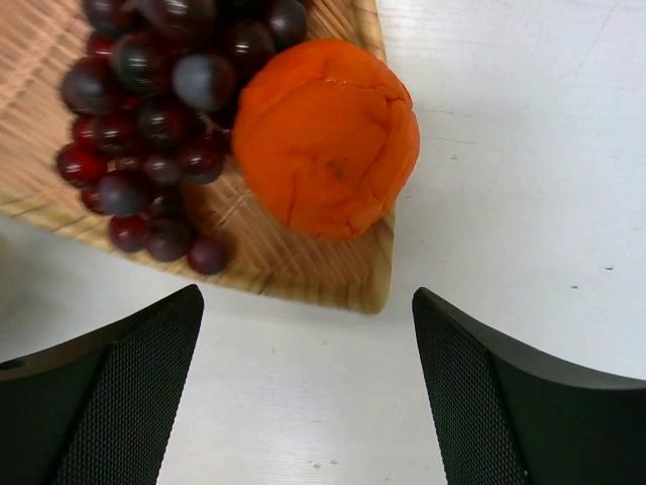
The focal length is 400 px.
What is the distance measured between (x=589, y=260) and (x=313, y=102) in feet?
0.70

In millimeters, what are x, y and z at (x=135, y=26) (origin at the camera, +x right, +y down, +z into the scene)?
(-67, -79, 140)

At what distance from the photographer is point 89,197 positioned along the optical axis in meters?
0.18

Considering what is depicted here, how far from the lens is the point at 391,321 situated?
266 millimetres

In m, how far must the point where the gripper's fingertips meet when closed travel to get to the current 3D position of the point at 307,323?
0.12

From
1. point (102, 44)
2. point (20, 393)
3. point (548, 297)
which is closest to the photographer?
point (20, 393)

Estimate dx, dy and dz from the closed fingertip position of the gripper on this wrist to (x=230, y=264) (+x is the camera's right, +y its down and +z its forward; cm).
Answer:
(-4.3, -0.8, 6.0)

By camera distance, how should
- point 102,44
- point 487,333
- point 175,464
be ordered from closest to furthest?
point 487,333
point 102,44
point 175,464

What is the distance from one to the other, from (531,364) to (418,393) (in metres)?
0.24

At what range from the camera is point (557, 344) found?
0.884 ft

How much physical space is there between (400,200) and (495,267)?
0.249ft

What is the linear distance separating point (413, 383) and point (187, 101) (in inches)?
9.62

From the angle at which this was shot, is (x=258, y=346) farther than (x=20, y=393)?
Yes

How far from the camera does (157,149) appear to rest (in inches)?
6.43

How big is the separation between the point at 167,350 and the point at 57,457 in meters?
0.05

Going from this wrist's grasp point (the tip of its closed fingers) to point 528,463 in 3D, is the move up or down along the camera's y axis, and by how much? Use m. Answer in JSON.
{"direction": "down", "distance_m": 0.021}

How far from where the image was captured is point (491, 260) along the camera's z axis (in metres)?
0.24

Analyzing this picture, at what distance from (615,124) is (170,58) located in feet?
0.71

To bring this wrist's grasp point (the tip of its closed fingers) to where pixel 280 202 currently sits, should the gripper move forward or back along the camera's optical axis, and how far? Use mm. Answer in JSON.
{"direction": "back", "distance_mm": 25}

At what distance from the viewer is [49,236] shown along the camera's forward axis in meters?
0.24

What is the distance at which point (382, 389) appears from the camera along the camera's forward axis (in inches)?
11.58

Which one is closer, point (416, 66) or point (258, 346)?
point (416, 66)

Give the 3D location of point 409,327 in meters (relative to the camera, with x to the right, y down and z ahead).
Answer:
(0.058, 0.054, 0.268)

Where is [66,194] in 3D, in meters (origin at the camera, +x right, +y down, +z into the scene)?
(-0.136, -0.028, 0.205)

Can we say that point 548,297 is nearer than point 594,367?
Yes

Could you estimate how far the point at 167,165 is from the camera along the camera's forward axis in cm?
16.8

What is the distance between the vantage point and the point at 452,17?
0.18 meters
